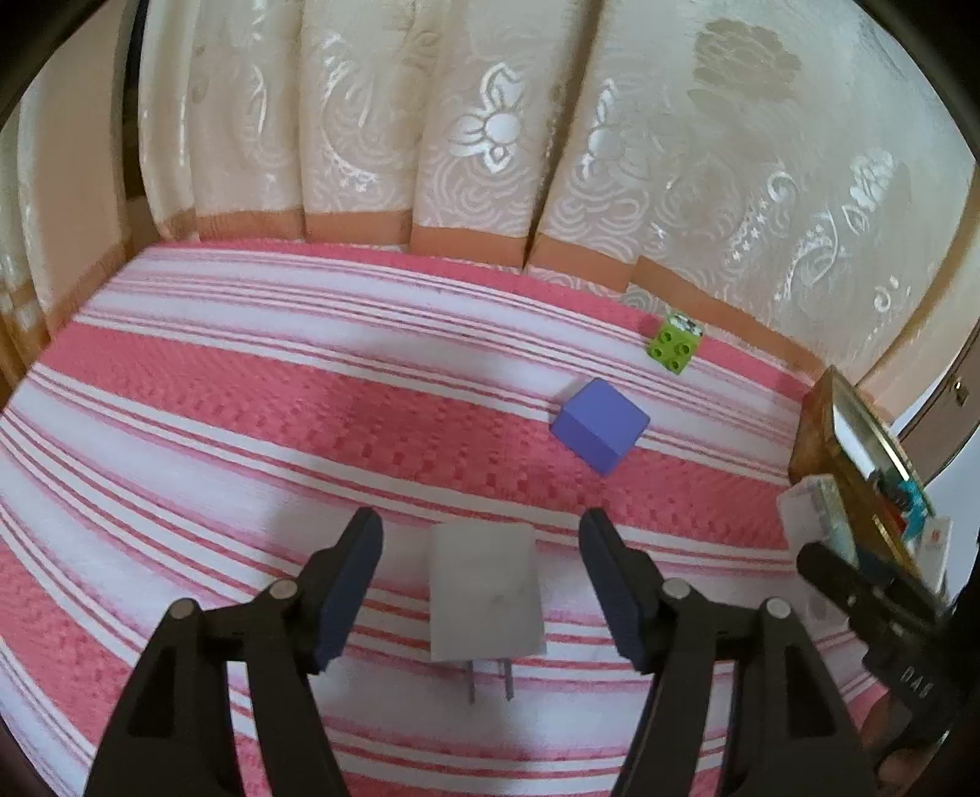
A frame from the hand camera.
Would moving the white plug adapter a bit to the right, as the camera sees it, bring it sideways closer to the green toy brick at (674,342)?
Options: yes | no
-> yes
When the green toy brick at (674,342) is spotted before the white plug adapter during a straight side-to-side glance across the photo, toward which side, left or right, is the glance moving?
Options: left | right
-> left
